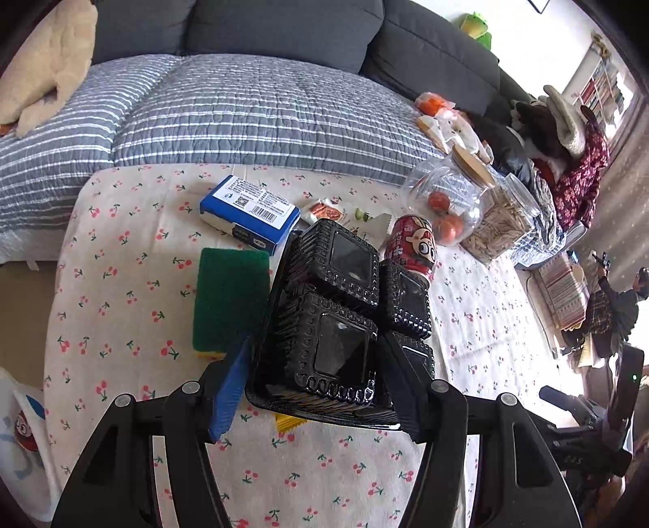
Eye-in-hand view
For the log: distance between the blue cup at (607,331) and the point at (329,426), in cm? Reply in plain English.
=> I don't see any blue cup in this image.
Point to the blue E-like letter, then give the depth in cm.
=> There isn't a blue E-like letter in this view.
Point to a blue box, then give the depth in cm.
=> (249,211), 23.2 cm
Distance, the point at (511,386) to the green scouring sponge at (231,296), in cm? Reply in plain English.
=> The point at (511,386) and the green scouring sponge at (231,296) are 39.3 cm apart.
